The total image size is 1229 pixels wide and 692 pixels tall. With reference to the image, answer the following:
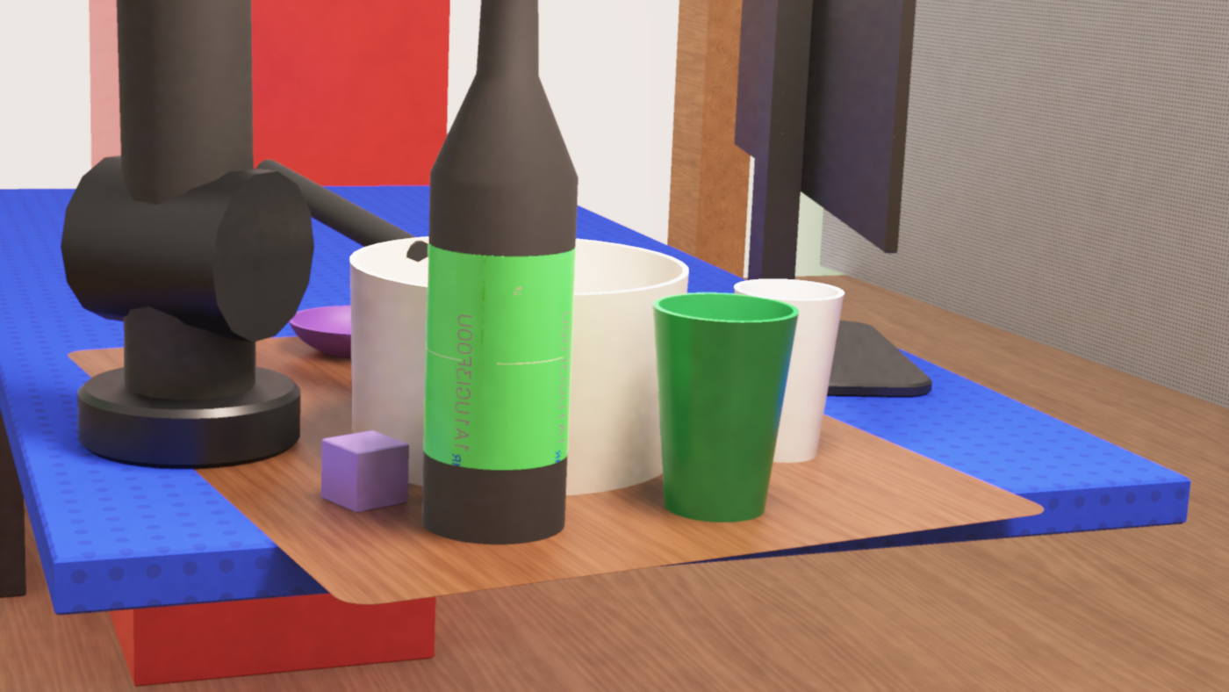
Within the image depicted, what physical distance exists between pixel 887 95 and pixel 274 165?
1.398 feet

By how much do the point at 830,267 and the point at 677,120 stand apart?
6.812 ft

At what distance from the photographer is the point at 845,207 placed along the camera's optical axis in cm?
126.6

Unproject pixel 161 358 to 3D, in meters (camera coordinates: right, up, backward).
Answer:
(-0.260, -0.007, -1.125)

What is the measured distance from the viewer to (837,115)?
1.29m

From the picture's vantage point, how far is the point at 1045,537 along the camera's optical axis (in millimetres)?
3718

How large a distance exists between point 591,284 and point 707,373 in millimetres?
232

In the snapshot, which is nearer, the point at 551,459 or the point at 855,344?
the point at 551,459

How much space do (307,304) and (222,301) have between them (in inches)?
19.57

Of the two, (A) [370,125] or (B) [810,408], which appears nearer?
(B) [810,408]

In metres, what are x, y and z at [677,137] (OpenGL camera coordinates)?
(0.146, 0.484, -4.549)

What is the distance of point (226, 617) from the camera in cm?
285.2

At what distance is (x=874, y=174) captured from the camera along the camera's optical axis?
119.1 cm

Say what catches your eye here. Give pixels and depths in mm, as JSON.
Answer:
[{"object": "monitor", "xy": [829, 149], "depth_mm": 1319}]

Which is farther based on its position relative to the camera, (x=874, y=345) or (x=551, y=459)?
(x=874, y=345)

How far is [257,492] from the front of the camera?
107.7 cm

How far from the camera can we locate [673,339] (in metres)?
1.04

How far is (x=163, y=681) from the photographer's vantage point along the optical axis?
2.84 m
